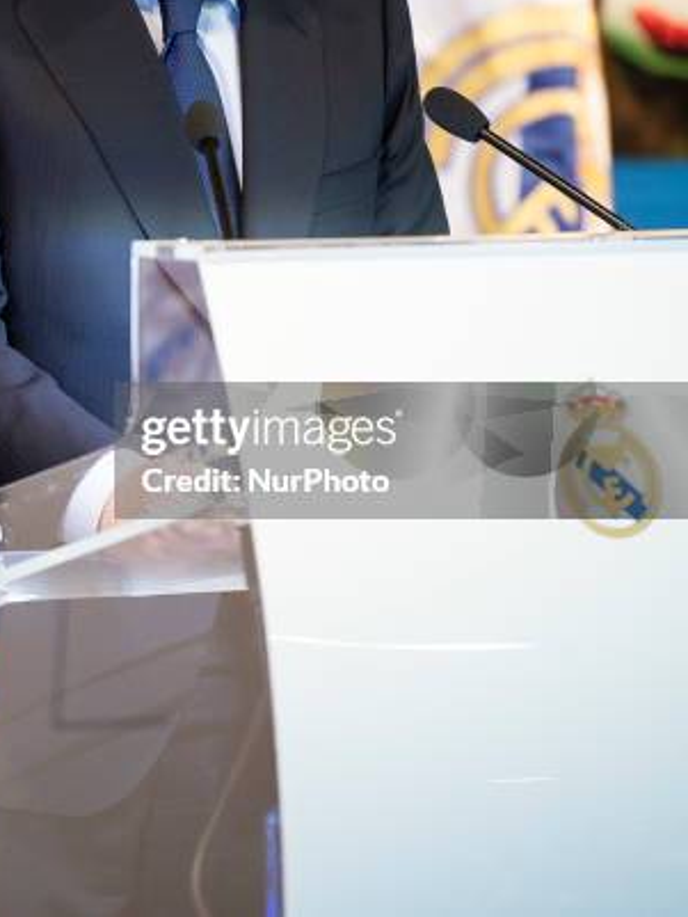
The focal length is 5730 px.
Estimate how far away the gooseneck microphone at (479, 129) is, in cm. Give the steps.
Edges: (425, 96), (632, 225)
Actual size across the line of sight ≈ 14.8 cm
Size in pixels = sqrt((632 - 425)^2 + (225 - 96)^2) = 244 px
Depth = focal length * actual size / size in pixels = 5730 * 14.8 / 244 = 347.6 cm
